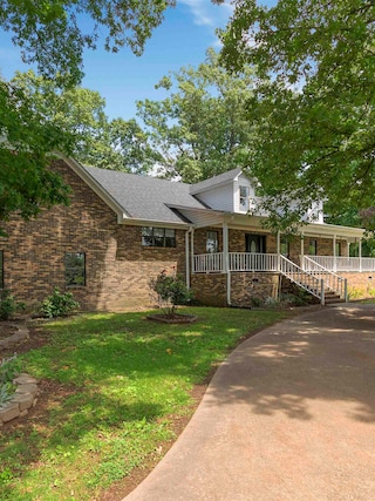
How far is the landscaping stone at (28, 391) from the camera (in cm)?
447.7
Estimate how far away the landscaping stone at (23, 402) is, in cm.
415.0
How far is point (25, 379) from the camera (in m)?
4.86
